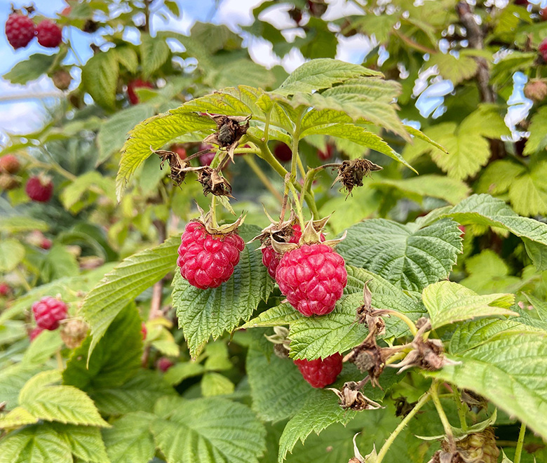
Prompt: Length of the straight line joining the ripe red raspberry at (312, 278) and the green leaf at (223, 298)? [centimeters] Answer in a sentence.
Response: It's about 4 centimetres.

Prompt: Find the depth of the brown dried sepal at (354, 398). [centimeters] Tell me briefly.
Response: Maybe 17 centimetres.

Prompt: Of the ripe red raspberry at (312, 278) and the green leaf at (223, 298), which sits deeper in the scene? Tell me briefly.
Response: Farther: the green leaf

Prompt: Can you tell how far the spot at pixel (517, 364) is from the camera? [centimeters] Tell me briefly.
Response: Somewhere near 16 centimetres.

